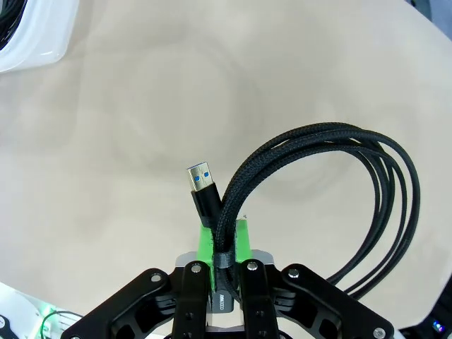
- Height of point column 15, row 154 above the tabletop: 0 mm.
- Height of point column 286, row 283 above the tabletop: 199 mm.
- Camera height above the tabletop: 280 mm.
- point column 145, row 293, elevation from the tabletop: 199 mm.
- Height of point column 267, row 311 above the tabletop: 216 mm.
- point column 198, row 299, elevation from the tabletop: 206 mm.
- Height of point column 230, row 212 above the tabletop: 152 mm.
